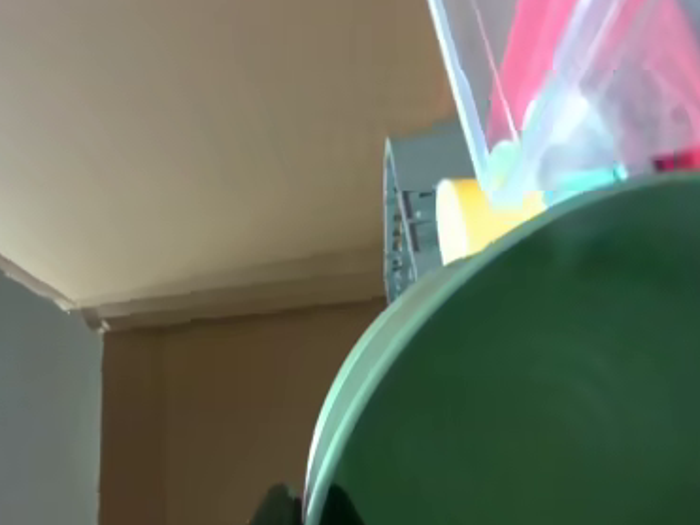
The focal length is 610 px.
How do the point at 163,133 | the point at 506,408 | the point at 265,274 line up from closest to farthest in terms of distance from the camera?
the point at 506,408, the point at 163,133, the point at 265,274

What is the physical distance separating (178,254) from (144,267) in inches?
3.48

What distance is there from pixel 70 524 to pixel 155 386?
1108 mm

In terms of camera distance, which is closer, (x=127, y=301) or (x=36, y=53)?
(x=36, y=53)

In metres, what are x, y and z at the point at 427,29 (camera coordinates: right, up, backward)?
(0.085, 0.260, -0.702)

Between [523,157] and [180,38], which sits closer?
[523,157]

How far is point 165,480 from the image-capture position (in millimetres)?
1166

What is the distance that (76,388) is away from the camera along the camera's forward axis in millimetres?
2103

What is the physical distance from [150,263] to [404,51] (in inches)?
26.37

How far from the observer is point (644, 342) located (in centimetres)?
13.7

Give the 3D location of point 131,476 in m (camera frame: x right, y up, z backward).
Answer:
(-0.438, -0.428, -1.174)

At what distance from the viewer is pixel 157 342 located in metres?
1.284

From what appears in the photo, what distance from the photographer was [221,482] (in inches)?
45.50

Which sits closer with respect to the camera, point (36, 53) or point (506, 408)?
point (506, 408)

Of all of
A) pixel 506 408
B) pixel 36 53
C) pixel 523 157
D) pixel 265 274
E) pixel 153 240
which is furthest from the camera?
pixel 265 274

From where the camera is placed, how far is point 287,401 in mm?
1204

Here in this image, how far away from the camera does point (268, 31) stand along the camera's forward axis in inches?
26.15

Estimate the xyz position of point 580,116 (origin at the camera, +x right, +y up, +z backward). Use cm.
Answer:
(6.1, 3.9, -16.8)

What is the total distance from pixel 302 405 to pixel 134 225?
0.475 metres

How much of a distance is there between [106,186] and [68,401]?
148.5cm

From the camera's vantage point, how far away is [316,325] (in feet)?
4.139

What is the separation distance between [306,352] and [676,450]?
1.117 meters

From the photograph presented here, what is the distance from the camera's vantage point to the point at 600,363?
0.455 feet
